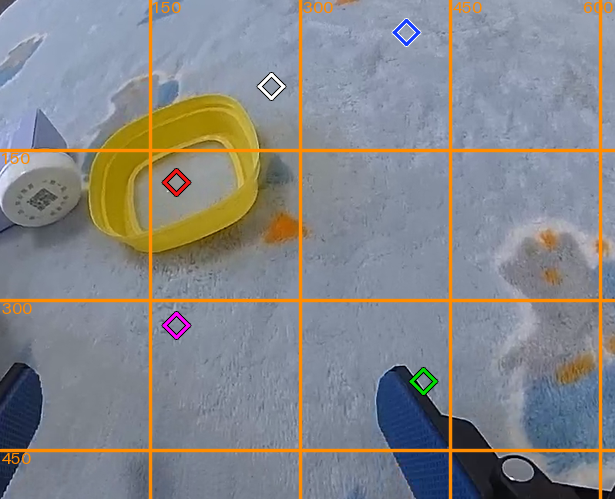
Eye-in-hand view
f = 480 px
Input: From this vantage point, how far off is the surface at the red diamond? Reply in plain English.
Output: Approximately 0.197 m.
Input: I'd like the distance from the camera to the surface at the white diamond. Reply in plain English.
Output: Roughly 0.223 m.
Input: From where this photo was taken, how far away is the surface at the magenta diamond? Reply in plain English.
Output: 0.157 m or so.
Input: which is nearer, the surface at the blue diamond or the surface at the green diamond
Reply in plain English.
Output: I'd say the surface at the green diamond.
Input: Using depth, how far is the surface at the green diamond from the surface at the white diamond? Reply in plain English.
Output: Somewhere around 0.157 m.
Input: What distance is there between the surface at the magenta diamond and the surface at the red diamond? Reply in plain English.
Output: It comes to 0.069 m.
